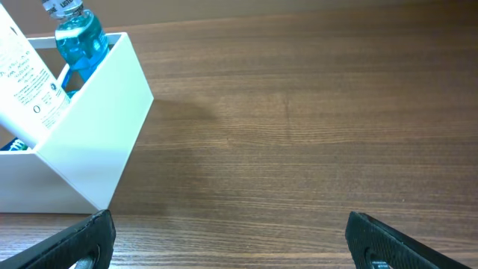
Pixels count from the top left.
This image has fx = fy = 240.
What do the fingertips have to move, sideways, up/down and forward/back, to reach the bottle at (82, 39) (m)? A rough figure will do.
Move the gripper 0.15 metres to the left, 0.06 metres up and 0.17 metres forward.
